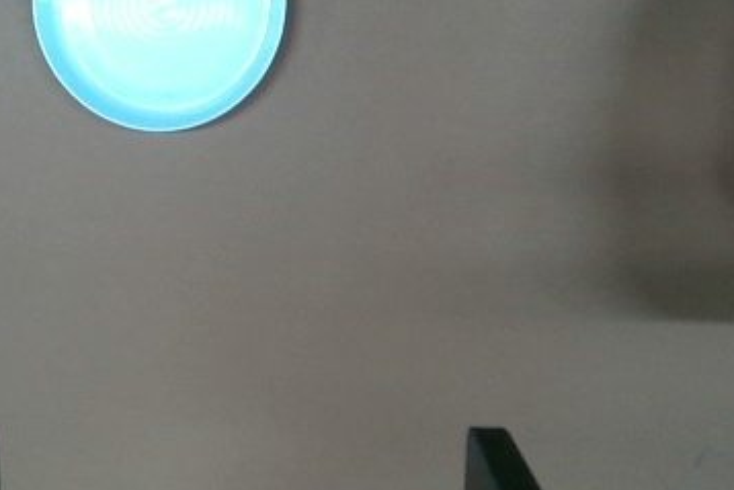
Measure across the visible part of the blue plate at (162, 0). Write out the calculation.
Actual size ≈ 18.3 cm
Edges: (33, 0), (286, 0)
Size in the image = 286 − 33 = 253 px
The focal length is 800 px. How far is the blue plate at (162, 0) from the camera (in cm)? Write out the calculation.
Distance = focal length × actual size / size in the image = 800 × 18.3 / 253 = 57.9 cm
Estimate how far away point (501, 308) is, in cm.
59.1
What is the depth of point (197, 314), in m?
0.611
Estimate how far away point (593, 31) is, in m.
0.561
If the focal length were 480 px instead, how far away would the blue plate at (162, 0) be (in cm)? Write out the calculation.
Distance = focal length × actual size / size in the image = 480 × 18.3 / 253 = 34.7 cm
